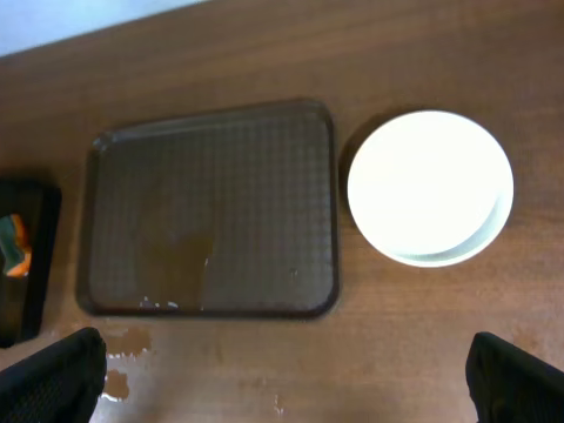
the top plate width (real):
19.1 cm
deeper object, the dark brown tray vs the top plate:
the dark brown tray
